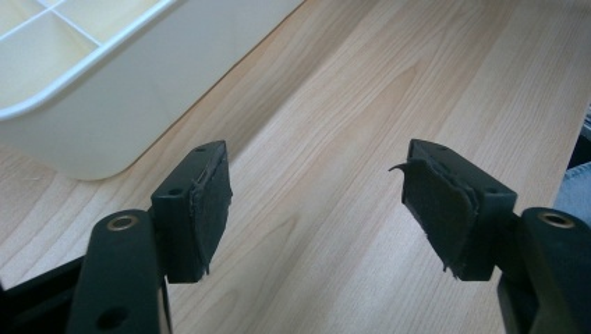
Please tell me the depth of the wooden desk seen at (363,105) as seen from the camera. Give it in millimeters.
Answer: 201 millimeters
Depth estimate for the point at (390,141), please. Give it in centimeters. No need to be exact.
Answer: 19 centimeters
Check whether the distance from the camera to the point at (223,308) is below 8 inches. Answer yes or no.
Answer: yes
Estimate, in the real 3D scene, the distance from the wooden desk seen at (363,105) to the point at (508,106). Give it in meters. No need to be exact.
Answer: 0.11 meters
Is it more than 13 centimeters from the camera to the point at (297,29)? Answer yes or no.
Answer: yes
